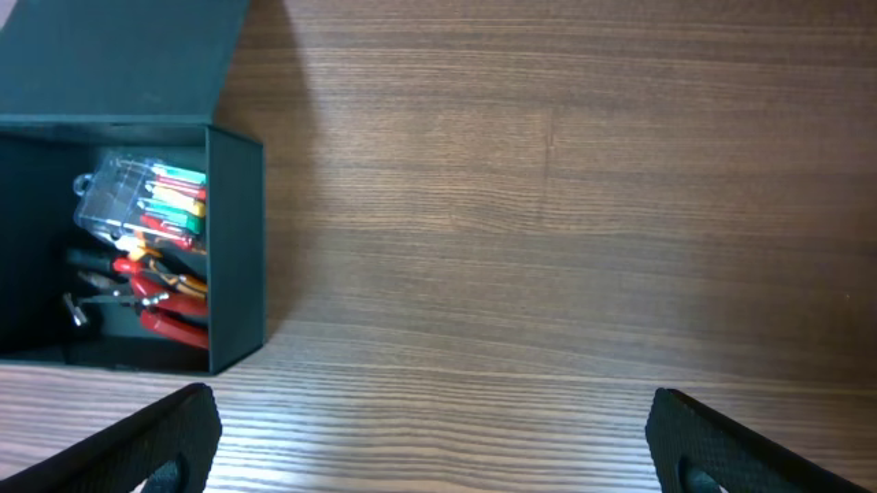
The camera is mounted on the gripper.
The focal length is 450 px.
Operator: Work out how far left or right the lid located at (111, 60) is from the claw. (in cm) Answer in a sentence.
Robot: In the left-right direction, the lid located at (111, 60) is displaced from the claw by 24.4 centimetres left.
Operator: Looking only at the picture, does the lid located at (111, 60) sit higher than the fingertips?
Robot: Yes.
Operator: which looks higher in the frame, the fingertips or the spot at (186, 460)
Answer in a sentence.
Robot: The fingertips are higher in the frame.
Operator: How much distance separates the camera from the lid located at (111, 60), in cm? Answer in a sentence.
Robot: The scene depth at the lid located at (111, 60) is 32.9 centimetres.
